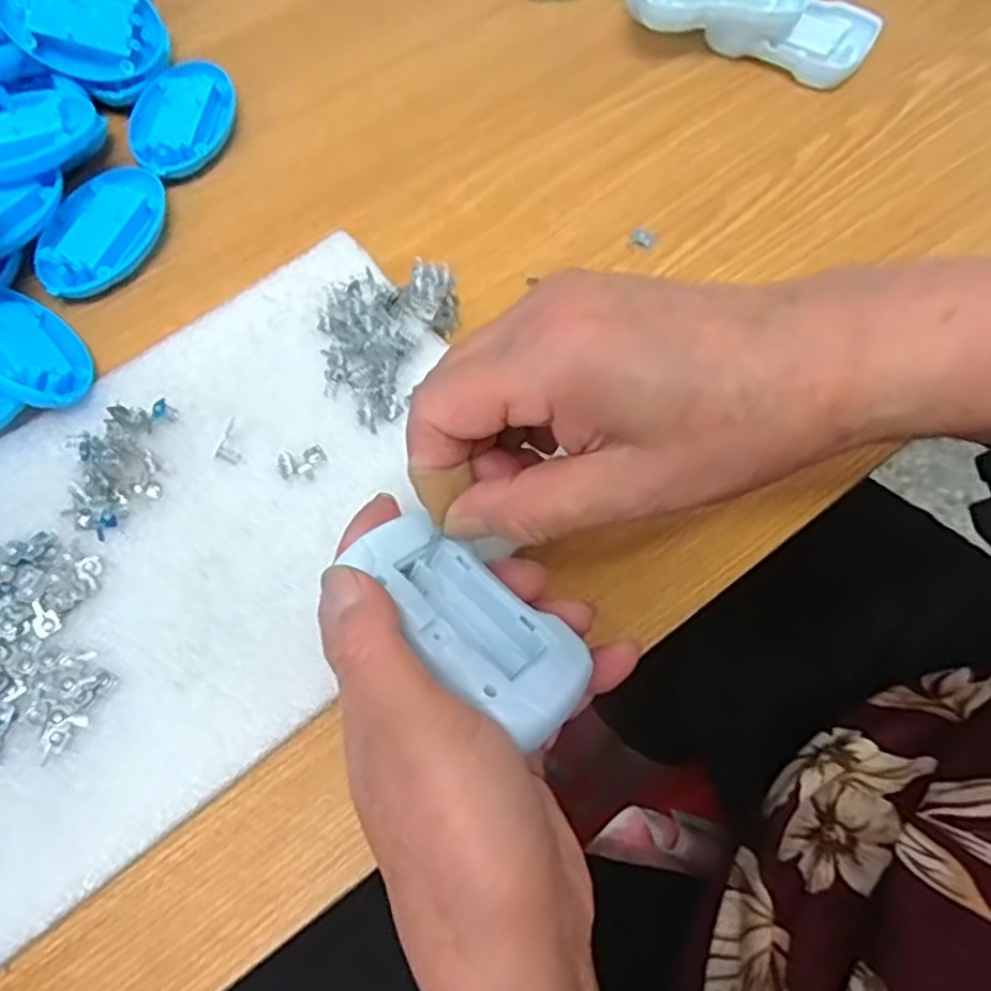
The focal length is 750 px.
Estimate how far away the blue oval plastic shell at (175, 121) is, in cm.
41.8
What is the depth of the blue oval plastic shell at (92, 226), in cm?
38.7
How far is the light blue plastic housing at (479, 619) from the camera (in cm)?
24.5
